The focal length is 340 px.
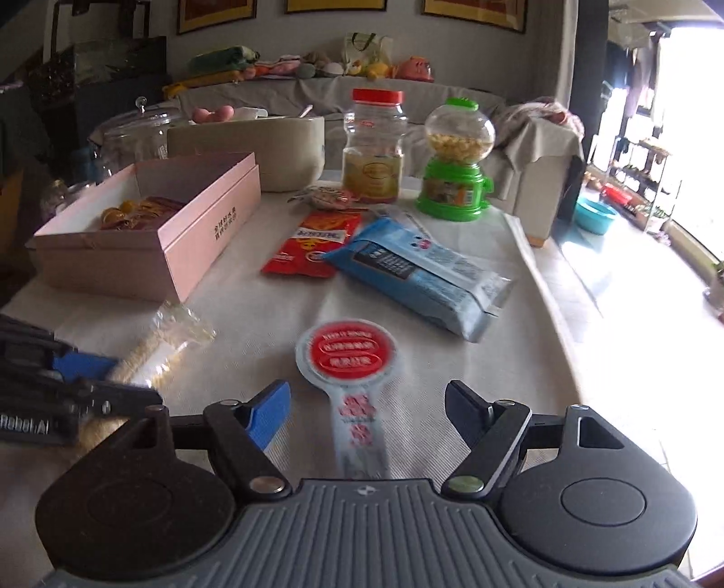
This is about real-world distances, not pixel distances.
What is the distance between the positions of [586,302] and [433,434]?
4.728 feet

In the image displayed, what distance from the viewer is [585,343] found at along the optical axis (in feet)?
3.46

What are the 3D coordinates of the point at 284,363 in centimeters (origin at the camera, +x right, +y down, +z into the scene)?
(-5.1, 3.6, 20.4)

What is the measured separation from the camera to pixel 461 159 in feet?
1.20

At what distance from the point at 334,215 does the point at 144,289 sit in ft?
0.69

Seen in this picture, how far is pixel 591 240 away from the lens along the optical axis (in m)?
1.82

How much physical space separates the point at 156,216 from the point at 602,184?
12.800 feet

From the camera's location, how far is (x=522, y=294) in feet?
0.90

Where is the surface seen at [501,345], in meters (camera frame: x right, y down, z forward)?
(0.096, 0.028, 0.226)

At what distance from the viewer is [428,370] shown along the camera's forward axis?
207 millimetres

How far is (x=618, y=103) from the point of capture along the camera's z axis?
6.837 ft

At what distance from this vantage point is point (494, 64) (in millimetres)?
1662

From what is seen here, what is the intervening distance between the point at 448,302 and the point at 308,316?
0.10m

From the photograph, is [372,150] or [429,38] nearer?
[372,150]

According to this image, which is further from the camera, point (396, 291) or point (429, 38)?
point (429, 38)

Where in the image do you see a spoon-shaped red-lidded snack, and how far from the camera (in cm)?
(349, 362), 19.0 cm

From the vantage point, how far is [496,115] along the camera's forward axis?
1553 mm

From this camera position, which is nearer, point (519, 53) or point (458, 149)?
point (458, 149)
